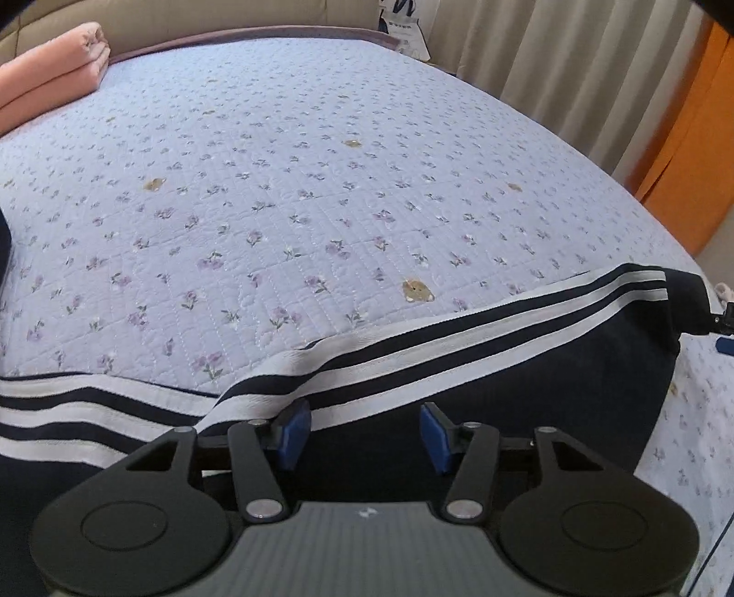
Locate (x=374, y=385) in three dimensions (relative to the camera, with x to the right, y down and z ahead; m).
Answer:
(0.001, 0.028, 0.149)

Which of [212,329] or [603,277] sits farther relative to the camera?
[603,277]

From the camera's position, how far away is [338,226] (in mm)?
223

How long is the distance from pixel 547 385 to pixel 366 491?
11.7 cm

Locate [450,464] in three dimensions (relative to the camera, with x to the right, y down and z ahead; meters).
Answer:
(0.023, 0.042, 0.093)

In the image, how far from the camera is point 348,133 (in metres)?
0.330

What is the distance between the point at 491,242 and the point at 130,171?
1.047ft

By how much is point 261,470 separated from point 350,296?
0.413ft

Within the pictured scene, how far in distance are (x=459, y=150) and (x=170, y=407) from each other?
387 millimetres

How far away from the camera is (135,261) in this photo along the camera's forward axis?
0.559ft

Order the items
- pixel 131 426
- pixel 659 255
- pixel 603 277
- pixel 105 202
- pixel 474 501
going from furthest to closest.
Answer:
1. pixel 659 255
2. pixel 603 277
3. pixel 105 202
4. pixel 131 426
5. pixel 474 501

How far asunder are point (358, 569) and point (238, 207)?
0.752 ft

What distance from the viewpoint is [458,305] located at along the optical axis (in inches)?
7.82

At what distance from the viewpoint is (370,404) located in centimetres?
14.4

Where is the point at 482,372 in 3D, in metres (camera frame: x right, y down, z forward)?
(0.056, 0.026, 0.168)

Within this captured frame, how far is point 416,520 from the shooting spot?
0.055 m

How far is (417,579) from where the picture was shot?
0.042 meters

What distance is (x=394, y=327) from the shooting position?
17.4 centimetres

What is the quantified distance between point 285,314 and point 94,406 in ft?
0.357

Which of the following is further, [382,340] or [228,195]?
[228,195]

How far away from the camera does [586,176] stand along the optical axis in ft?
1.543

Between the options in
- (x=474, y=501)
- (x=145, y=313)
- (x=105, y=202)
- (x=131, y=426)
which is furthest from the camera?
(x=105, y=202)

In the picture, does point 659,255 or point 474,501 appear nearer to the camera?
point 474,501
